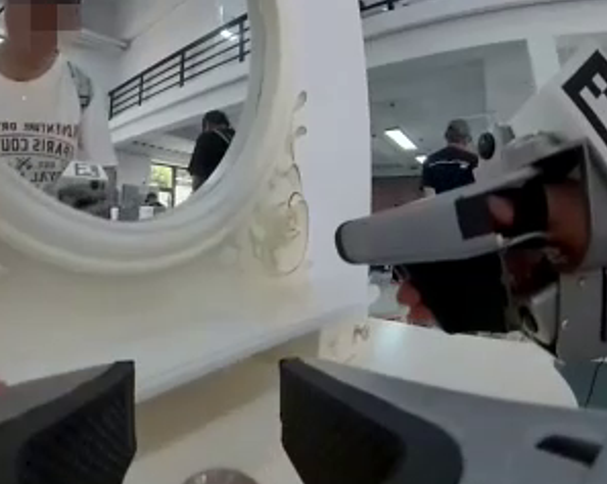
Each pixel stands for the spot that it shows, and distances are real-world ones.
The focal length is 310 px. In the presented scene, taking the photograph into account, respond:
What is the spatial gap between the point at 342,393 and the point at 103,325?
0.856 feet

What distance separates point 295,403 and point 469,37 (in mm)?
3134

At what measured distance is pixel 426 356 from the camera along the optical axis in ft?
1.641

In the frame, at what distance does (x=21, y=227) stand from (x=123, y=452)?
19.5 centimetres

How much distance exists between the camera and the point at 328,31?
25.84 inches

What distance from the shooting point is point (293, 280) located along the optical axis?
1.698 feet

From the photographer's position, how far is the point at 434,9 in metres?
2.322

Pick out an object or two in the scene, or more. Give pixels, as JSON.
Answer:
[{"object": "mirror", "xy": [95, 41]}]

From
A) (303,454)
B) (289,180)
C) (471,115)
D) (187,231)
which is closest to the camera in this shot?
(303,454)

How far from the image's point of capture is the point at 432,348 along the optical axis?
1.768 feet

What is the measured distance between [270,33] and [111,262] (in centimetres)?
44.0

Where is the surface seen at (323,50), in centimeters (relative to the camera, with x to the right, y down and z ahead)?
(6.5, -41.8, 62.4)

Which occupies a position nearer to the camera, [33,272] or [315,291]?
[33,272]

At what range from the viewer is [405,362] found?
18.73 inches

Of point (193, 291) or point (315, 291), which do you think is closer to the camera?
point (193, 291)

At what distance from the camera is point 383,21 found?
2.549 m

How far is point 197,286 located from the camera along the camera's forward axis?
13.88 inches

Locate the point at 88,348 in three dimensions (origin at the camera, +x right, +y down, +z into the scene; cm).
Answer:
(-18.4, 10.2, 22.5)
